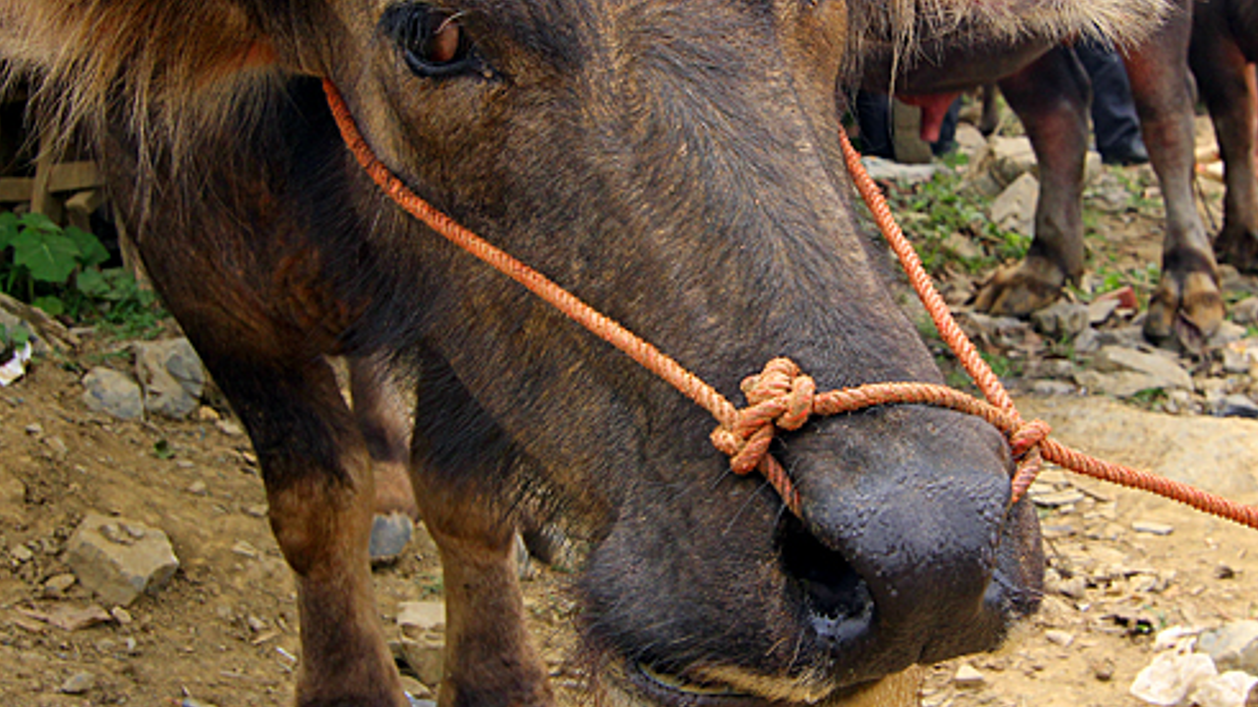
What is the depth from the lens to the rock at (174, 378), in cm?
447.3
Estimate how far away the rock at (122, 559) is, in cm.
349.2
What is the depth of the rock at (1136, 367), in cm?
554.3
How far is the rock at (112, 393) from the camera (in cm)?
428.1
